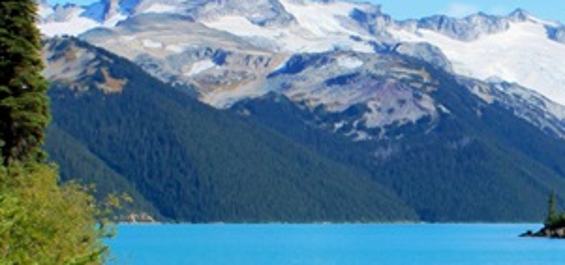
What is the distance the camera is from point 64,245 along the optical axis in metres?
48.3

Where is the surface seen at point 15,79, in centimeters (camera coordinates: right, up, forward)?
(-1486, 293, 6500)

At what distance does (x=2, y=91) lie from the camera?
64.3 metres

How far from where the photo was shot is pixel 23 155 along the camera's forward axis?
2538 inches

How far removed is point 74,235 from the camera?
4987 centimetres

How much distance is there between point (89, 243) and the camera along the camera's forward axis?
52.8 m

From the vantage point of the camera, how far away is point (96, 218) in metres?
57.0

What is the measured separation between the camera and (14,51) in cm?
6477

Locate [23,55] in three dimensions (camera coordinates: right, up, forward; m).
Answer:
(-14.52, 4.31, 65.38)

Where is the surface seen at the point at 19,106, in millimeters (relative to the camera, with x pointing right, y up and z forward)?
(-14506, 1445, 64332)

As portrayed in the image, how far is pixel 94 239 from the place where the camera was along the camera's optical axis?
53415 mm

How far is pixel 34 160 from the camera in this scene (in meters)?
64.4
